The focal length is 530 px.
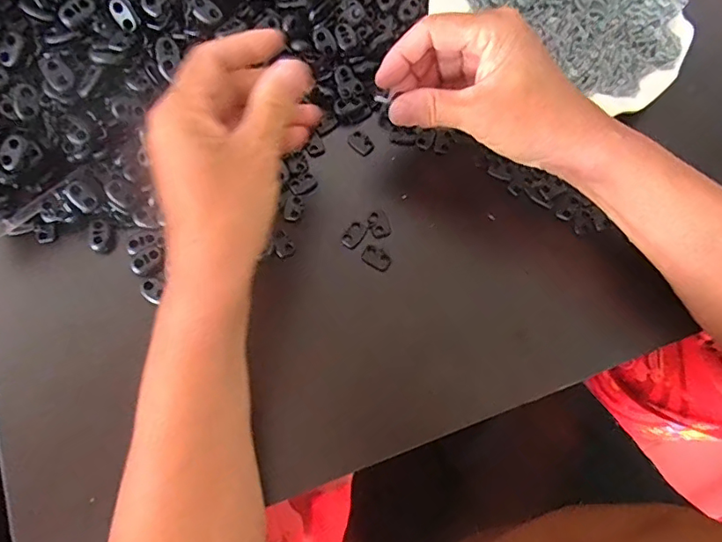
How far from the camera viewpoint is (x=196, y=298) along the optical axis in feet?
0.80

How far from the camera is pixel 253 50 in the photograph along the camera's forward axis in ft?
0.92

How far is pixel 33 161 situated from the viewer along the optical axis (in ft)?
1.06

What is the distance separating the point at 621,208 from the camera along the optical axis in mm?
303

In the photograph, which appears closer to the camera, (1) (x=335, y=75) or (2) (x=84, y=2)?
(2) (x=84, y=2)

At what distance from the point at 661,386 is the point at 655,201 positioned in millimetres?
676

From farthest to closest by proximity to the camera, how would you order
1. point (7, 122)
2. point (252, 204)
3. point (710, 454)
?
1. point (710, 454)
2. point (7, 122)
3. point (252, 204)

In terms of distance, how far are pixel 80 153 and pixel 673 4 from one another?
0.43m

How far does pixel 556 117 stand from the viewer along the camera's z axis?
286 mm

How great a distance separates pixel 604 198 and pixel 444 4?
20.7 centimetres

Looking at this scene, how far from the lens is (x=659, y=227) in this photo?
0.970 ft

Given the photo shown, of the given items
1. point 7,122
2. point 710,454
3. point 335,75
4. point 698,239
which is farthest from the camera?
point 710,454

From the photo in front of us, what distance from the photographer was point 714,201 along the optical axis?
0.29m

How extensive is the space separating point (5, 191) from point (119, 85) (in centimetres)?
9.3

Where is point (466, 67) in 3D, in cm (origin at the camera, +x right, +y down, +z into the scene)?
(6.5, -12.6, 33.0)

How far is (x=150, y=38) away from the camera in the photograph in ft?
1.10

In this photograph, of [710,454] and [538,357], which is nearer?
[538,357]

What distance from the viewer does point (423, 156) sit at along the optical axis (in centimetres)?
37.4

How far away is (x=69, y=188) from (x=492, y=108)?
26.0cm

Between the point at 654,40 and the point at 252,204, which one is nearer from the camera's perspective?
the point at 252,204

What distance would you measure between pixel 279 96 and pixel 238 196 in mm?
59

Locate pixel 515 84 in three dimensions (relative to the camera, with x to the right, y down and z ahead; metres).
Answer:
(0.083, -0.100, 0.286)

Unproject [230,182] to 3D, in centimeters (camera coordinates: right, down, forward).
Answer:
(-6.3, -4.3, 25.6)
